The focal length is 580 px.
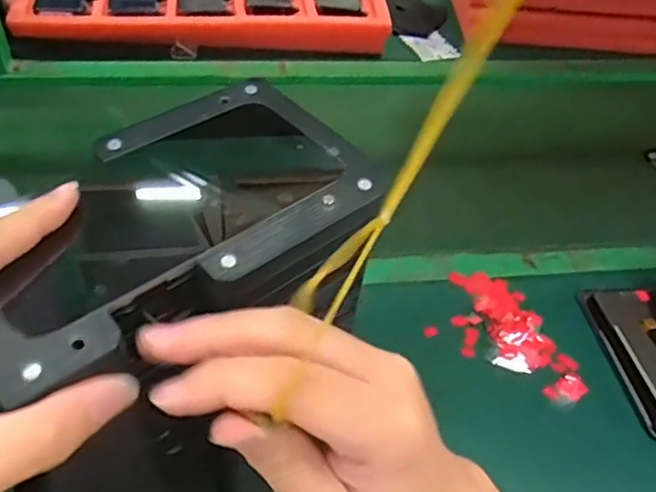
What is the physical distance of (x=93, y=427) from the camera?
0.190 m

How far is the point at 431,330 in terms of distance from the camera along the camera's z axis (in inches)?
22.74

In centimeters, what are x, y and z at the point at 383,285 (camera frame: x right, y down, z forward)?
(5.7, 4.1, 61.2)

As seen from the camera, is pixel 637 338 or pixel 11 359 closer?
pixel 11 359

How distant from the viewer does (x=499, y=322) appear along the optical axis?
0.577 meters

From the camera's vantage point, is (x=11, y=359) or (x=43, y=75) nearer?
(x=11, y=359)

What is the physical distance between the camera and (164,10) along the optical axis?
2.765 ft

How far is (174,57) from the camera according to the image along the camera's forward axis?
0.858 m

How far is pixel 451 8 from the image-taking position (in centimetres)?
106.6

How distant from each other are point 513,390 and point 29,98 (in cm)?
71.4

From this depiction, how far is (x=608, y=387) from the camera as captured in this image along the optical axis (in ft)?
1.837

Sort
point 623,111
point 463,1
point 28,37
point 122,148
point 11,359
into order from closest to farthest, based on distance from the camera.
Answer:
point 11,359 < point 122,148 < point 28,37 < point 463,1 < point 623,111

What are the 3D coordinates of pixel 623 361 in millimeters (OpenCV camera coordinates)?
(274, 107, 559)

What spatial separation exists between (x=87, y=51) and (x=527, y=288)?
2.254 feet

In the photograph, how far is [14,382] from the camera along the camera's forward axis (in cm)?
18.6

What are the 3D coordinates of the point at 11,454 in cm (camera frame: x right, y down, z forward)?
(-10.0, 6.6, 17.6)

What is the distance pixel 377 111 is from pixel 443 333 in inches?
15.89

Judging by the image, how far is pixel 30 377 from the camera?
188 mm

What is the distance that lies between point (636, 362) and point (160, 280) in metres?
0.482

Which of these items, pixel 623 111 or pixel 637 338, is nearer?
pixel 637 338

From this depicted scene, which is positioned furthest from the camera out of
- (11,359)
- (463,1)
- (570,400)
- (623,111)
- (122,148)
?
(623,111)

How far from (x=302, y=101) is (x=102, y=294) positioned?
27.70 inches

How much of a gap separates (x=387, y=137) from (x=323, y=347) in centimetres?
69.9
